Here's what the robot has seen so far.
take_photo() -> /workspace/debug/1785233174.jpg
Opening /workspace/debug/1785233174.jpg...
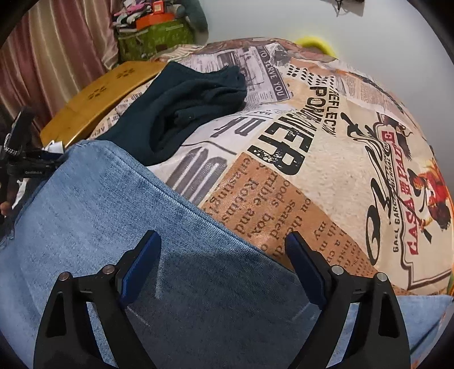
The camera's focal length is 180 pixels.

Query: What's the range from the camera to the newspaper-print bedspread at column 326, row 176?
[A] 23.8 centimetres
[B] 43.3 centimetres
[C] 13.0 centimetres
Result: C
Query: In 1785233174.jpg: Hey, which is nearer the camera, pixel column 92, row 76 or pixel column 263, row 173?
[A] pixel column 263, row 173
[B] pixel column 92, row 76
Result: A
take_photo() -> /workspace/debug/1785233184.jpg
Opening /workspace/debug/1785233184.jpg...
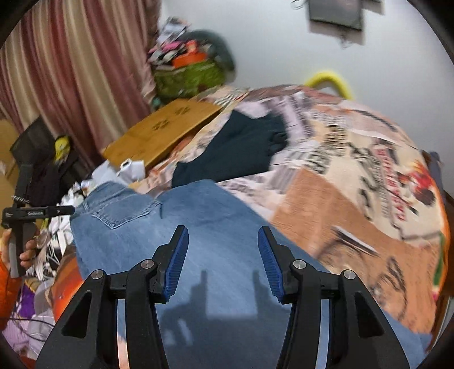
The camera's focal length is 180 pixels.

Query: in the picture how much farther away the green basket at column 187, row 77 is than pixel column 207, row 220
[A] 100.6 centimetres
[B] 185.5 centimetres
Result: A
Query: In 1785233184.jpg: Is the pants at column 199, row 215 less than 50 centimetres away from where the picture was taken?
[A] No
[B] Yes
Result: B
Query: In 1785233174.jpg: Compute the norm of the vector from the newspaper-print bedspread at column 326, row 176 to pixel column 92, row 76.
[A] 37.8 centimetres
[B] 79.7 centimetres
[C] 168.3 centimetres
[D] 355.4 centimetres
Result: C
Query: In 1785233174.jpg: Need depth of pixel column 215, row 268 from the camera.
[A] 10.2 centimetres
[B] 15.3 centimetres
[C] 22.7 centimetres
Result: A
